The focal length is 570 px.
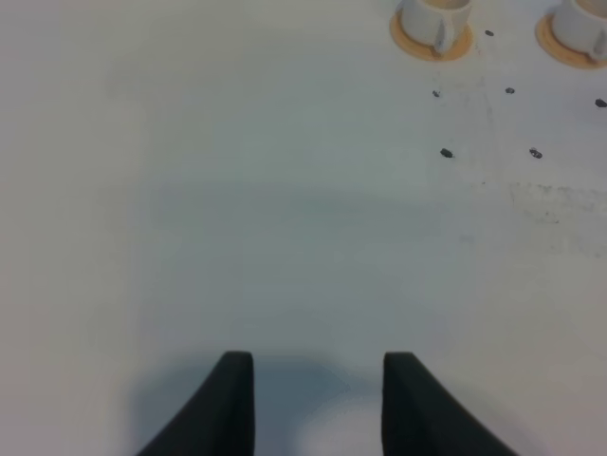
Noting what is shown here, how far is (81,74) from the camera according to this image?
0.456 m

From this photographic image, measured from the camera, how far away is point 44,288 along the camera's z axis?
36.2 centimetres

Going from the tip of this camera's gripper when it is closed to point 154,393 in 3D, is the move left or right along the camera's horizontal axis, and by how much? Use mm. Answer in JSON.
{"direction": "left", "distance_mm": 92}

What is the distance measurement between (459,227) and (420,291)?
0.061 m

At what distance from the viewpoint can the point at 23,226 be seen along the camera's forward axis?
0.383 m

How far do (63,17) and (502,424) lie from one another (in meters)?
0.458

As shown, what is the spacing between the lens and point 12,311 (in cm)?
35.3

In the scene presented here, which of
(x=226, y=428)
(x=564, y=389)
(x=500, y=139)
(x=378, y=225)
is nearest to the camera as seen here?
(x=226, y=428)

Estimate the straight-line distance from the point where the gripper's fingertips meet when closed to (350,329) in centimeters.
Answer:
24.4

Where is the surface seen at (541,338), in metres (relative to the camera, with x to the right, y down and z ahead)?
(0.149, 0.068, 0.372)

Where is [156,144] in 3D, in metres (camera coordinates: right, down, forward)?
(-0.112, -0.064, 0.427)

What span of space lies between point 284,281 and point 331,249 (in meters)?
0.041

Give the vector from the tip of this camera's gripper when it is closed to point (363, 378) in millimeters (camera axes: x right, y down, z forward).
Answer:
(30, 58, 225)

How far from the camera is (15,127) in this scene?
0.424 metres

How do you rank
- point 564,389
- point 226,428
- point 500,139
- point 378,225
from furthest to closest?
1. point 500,139
2. point 378,225
3. point 564,389
4. point 226,428

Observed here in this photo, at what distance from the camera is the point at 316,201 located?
1.355ft

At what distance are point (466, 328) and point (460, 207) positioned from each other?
0.310ft

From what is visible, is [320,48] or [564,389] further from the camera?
[320,48]

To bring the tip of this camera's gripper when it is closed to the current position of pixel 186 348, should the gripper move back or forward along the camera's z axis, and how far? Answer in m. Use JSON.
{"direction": "forward", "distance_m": 0.226}

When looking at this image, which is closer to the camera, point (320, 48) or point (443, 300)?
point (443, 300)

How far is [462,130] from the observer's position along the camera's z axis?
0.461 metres

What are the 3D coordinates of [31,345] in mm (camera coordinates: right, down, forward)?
(-163, 67, 343)

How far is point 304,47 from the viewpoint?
49.5 cm

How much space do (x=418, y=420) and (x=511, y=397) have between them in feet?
0.939

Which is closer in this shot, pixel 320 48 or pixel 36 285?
pixel 36 285

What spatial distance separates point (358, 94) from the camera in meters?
0.471

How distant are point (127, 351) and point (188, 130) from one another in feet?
0.571
